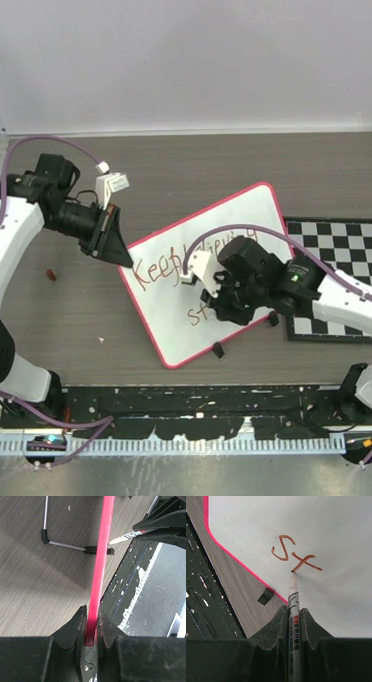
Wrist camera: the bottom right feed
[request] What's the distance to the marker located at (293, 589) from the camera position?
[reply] 15.9 centimetres from the camera.
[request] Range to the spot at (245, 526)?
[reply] Depth: 18.2 centimetres.
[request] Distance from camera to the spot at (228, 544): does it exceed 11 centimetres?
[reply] Yes.
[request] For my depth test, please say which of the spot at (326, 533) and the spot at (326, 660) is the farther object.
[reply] Probably the spot at (326, 533).
